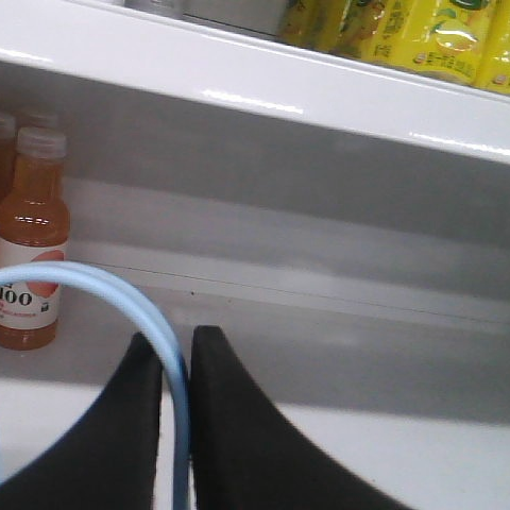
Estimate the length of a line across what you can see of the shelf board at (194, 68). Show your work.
Actual span ≈ 3.1 cm
Endpoints: (188, 99), (203, 27)
Apparent span = sqrt((203 - 188)^2 + (99 - 27)^2) = 74 px
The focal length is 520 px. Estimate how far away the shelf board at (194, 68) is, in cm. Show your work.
Depth = focal length * actual span / apparent span = 520 * 3.1 / 74 = 21.8 cm
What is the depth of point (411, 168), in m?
0.658
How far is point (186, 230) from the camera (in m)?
0.654
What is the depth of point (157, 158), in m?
0.619
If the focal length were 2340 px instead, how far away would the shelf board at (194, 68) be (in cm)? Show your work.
Depth = focal length * actual span / apparent span = 2340 * 3.1 / 74 = 98.0 cm
